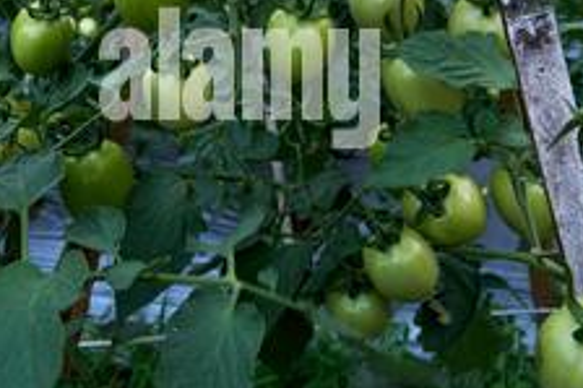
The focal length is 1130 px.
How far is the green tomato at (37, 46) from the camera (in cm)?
85.6
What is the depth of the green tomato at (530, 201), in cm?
71.0
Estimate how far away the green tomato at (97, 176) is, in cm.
78.8
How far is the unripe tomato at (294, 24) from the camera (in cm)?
75.2
